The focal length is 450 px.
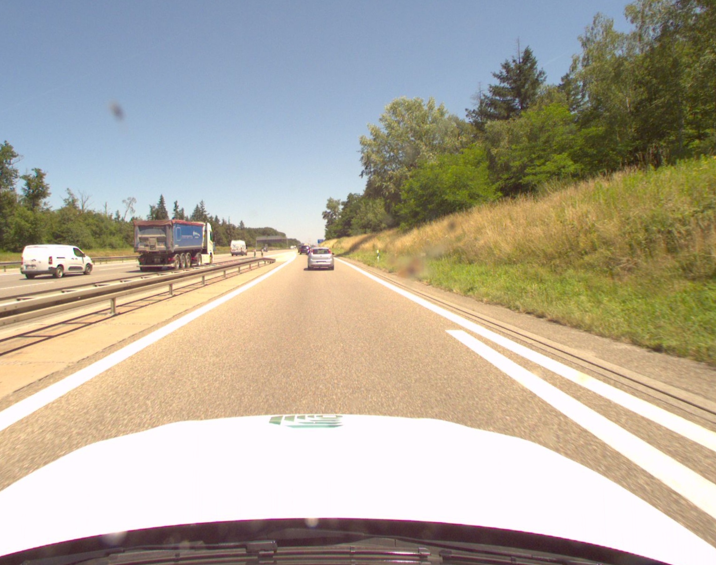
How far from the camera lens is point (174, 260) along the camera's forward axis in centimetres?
2799

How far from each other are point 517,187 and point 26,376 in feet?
118

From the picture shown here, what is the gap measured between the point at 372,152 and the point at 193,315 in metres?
51.0

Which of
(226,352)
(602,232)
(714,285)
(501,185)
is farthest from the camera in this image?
(501,185)

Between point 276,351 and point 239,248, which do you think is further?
point 239,248

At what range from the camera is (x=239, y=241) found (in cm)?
7590

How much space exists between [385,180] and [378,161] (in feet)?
8.87

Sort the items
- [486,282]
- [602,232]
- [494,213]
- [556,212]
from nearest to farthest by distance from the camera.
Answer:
1. [602,232]
2. [486,282]
3. [556,212]
4. [494,213]

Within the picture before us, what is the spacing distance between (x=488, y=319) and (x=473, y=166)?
29.7m

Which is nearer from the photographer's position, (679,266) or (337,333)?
(337,333)

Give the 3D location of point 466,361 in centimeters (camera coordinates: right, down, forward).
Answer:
(134, 98, 617)

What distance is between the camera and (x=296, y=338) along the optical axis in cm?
740

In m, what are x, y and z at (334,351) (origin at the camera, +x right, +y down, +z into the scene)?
(-0.38, 0.95, 6.49)

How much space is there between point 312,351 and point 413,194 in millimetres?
40400

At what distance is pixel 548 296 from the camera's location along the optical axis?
1033 cm

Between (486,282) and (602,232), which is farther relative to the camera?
(486,282)

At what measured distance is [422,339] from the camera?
7.42 meters

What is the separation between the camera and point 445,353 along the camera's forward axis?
652cm

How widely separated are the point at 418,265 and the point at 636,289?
45.1 ft

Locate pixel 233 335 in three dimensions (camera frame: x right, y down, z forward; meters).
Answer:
(-2.15, 0.88, 7.54)

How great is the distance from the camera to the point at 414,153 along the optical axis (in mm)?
58282

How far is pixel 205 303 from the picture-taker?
38.5 feet

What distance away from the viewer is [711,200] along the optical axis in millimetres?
9176
